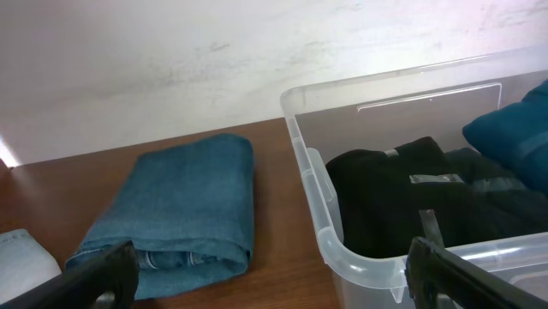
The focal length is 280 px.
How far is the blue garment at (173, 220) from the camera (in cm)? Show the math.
Real span ≈ 19.1 cm
Endpoints: (81, 244), (252, 200)
Apparent span = √((252 - 81)² + (244 - 200)²) = 177 px
Depth = focal length × real span / apparent span = 280 × 19.1 / 177 = 30.2 cm
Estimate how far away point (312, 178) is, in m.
0.190
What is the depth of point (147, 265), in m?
0.287
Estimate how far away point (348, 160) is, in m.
0.317
